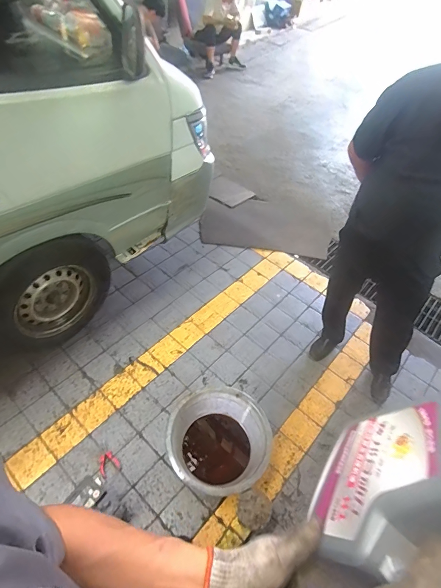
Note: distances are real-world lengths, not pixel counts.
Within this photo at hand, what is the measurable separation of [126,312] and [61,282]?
0.45m

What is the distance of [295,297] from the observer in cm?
219.8

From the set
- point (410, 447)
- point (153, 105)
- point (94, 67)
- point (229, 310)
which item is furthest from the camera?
point (229, 310)

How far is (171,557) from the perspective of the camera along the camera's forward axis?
393 mm

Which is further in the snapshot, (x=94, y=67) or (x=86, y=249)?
(x=86, y=249)

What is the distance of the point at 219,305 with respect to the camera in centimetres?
212.0

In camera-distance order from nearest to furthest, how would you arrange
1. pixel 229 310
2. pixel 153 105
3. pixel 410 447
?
pixel 410 447
pixel 153 105
pixel 229 310

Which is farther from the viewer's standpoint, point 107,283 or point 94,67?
point 107,283

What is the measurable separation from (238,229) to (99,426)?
170.2cm

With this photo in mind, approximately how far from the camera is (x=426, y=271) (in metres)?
1.31

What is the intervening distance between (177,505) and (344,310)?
1.17 m

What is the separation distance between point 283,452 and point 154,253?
1.49m

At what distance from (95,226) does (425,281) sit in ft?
4.62

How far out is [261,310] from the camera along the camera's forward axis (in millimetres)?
2114

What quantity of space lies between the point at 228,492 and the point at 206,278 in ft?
4.22

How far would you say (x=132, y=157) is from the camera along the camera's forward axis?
4.816 ft

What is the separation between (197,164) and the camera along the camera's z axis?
1774 millimetres

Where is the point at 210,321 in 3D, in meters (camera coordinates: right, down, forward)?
(-0.063, 0.164, 2.025)

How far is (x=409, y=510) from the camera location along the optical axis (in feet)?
1.07

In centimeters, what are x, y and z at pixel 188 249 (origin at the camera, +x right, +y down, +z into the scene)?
(-23.2, -31.8, 244.5)

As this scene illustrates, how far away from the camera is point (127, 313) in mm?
2007

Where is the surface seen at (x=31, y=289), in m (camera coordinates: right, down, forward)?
(-0.855, -0.020, 1.521)
